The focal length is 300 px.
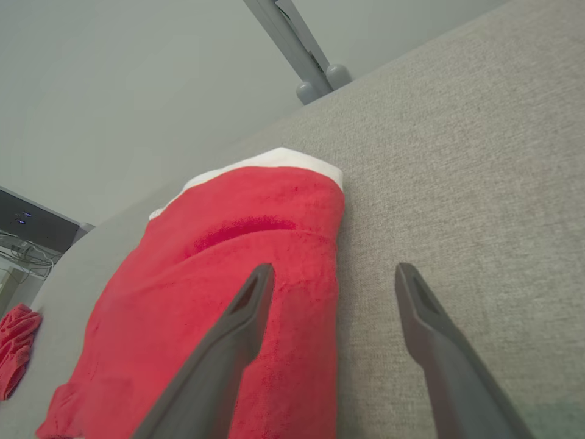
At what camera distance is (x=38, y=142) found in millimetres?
849

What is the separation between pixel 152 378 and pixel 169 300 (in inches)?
1.26

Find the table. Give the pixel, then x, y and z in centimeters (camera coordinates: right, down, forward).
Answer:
(549, 183), at (10.6, -1.5, 11.2)

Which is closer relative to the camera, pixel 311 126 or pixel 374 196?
pixel 374 196

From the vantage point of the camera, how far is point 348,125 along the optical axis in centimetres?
22.9

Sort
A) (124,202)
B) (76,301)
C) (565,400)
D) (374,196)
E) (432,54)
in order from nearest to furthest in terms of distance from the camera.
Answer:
(565,400)
(374,196)
(432,54)
(76,301)
(124,202)

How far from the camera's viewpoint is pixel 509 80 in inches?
6.18

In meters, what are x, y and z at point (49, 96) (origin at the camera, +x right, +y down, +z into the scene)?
(-0.530, -0.267, 0.727)

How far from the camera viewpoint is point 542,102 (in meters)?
0.136

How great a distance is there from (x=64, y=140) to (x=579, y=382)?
40.79 inches

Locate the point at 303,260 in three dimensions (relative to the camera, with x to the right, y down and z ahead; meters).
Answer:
(0.005, 0.017, 0.126)

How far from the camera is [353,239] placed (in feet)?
0.527

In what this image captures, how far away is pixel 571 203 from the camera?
0.103 meters

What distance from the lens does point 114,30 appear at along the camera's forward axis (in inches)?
23.34

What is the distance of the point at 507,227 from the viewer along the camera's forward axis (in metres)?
0.113

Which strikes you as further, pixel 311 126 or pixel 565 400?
pixel 311 126

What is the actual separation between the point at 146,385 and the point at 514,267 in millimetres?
150

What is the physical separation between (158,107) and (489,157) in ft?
2.402
